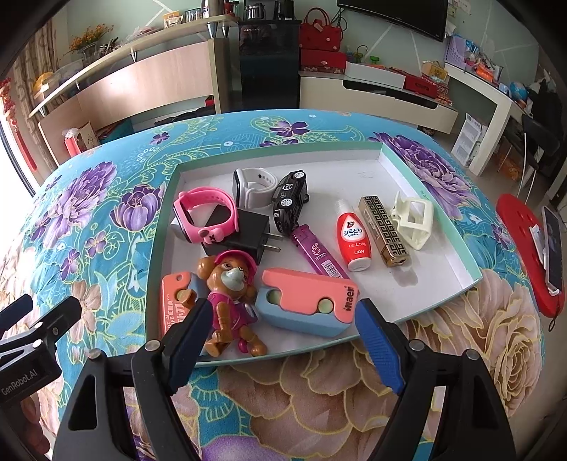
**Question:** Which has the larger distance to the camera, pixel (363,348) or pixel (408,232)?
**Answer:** Pixel (408,232) is further away.

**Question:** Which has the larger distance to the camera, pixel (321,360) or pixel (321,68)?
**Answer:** Pixel (321,68) is further away.

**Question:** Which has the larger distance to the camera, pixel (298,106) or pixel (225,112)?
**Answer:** Pixel (298,106) is further away.

